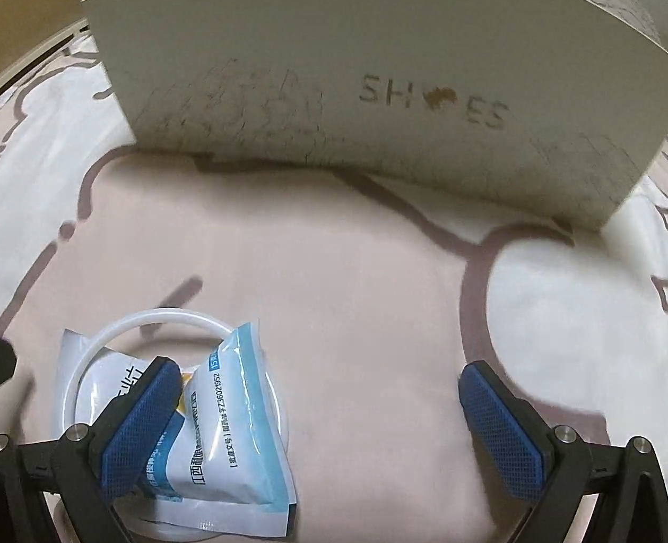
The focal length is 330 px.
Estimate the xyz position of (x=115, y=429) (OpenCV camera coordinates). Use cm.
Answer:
(-5.5, 4.0, 6.3)

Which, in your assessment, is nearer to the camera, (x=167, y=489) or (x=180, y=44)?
(x=167, y=489)

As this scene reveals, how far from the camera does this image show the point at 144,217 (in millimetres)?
139

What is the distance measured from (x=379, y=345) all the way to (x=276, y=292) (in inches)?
1.63

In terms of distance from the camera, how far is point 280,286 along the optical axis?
11.9 cm

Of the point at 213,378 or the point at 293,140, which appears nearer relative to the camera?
the point at 213,378

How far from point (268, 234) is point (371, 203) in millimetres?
48

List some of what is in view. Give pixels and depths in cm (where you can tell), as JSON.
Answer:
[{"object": "shoe box", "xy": [373, 63], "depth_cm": 13.1}, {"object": "blue-and-white packet", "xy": [219, 435], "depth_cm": 8.1}, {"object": "bedsheet", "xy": [373, 307], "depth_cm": 11.5}, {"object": "white ring", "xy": [143, 319]}]

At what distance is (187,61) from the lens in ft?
0.47

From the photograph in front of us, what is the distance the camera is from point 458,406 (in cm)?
9.5

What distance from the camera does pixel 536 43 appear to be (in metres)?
0.10

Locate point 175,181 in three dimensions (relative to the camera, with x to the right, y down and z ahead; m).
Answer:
(-0.083, -0.047, 0.153)

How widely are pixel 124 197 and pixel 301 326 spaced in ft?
0.40

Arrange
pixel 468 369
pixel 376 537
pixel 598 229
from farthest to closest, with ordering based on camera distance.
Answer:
1. pixel 598 229
2. pixel 468 369
3. pixel 376 537

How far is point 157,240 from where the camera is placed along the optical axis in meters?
0.13

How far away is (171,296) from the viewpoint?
115mm

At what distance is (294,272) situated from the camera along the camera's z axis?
4.85 inches

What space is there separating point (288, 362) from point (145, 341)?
0.06 meters
